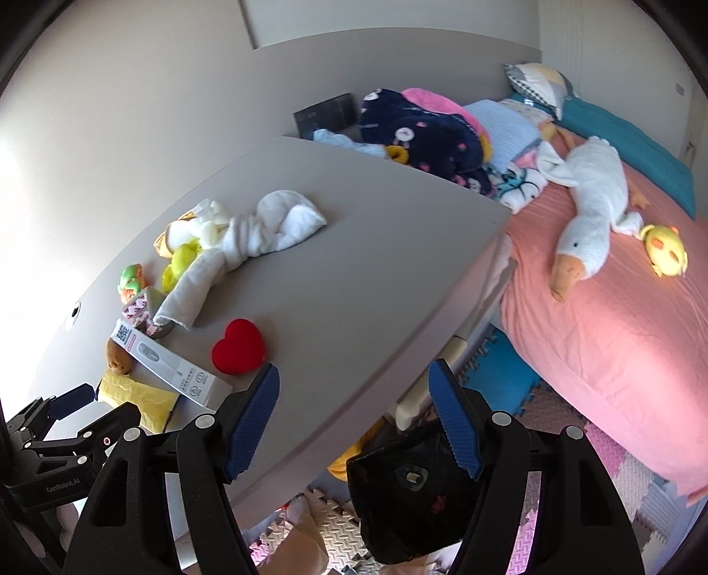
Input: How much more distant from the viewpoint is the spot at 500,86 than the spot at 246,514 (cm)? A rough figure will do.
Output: 83
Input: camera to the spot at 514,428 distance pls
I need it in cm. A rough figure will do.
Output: 7
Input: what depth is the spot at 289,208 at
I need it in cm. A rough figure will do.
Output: 29
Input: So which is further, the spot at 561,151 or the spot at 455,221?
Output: spot at 561,151
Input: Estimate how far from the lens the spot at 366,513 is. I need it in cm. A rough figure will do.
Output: 53
